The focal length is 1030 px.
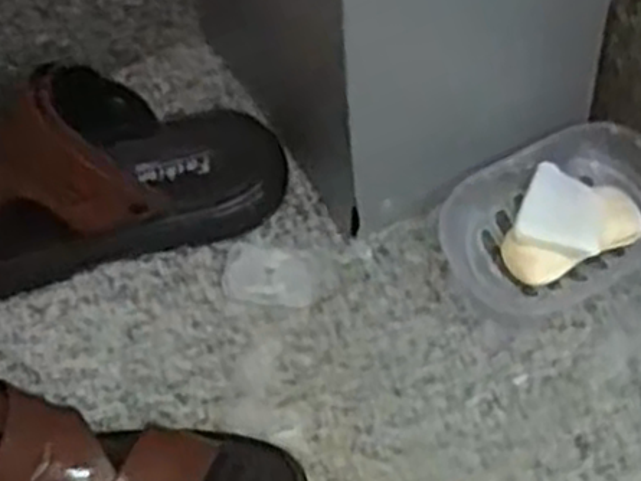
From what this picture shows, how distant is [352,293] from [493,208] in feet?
0.342

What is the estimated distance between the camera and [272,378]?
0.634 m

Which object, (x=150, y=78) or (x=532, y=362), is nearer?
(x=532, y=362)

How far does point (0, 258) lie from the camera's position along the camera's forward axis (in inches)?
25.97

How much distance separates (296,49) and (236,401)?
1.301ft

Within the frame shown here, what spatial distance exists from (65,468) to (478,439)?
0.239 m

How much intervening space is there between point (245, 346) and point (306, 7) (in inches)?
14.07

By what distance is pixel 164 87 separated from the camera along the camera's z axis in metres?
0.765

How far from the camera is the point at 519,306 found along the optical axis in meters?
0.617

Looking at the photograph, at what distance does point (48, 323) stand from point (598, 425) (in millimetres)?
345

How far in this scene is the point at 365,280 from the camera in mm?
665

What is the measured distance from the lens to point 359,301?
65.9 centimetres

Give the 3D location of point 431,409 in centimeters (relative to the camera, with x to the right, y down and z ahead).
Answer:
(6.7, 10.2, 62.3)

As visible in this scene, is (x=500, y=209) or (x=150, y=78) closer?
(x=500, y=209)

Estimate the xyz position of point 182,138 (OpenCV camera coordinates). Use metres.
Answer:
(-0.093, -0.068, 0.691)

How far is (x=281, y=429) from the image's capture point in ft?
2.028

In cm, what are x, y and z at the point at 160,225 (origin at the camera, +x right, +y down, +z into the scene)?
(-10.2, -1.0, 66.0)

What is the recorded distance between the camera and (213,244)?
0.677 metres

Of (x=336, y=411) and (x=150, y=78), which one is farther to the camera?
(x=150, y=78)

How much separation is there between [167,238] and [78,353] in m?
0.092

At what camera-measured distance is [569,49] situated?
2.211ft
